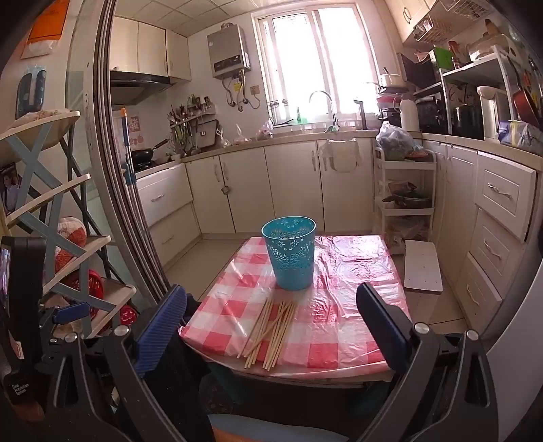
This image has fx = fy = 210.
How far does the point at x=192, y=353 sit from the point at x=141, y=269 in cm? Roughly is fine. 34
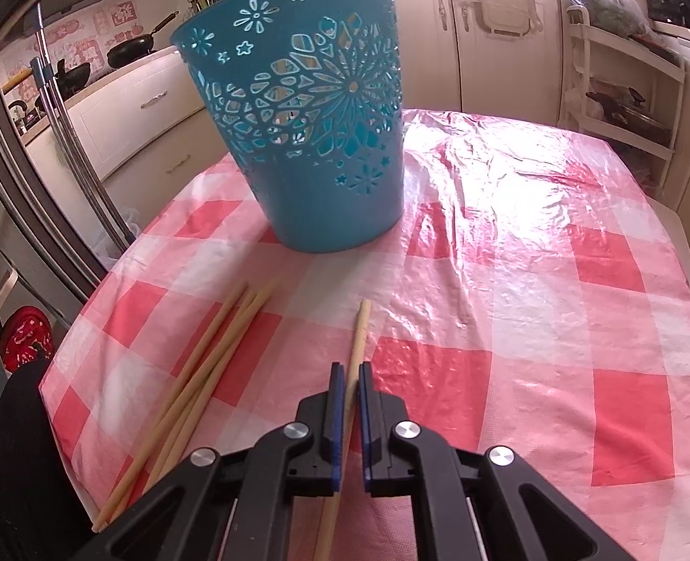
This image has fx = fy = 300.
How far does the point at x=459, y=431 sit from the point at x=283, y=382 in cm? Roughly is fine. 8
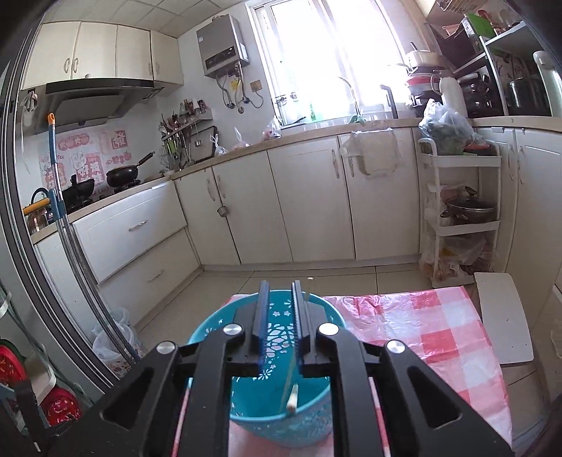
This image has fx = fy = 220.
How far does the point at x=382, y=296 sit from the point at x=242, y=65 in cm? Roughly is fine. 180
